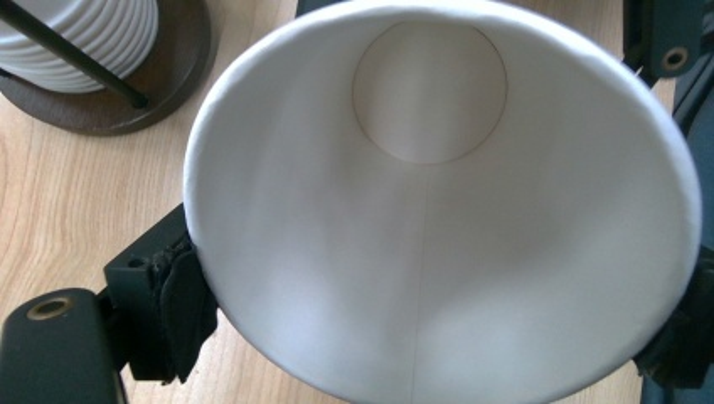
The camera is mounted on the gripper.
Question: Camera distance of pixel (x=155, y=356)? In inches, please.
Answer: 2.4 in.

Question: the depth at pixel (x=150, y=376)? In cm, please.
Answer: 6.1 cm.

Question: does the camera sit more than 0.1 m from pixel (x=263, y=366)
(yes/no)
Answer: Yes.

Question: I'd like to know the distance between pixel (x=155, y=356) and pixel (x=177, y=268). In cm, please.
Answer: 1.5 cm.

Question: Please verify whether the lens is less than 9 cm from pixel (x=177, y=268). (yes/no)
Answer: Yes.

